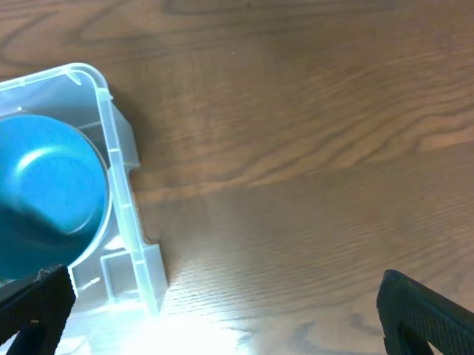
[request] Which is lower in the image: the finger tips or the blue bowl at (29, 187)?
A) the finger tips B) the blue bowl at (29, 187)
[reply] A
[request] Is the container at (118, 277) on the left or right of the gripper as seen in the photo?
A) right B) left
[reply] B
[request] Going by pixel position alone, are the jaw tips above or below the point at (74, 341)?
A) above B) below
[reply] A
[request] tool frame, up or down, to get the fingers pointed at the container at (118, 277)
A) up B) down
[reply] B
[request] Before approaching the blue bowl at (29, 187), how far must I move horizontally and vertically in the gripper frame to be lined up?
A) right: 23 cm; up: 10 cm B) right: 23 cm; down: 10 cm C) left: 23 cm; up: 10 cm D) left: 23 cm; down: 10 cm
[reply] D
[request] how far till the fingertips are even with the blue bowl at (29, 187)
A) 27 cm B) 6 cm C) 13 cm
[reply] A
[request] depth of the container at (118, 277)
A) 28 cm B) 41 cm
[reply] B
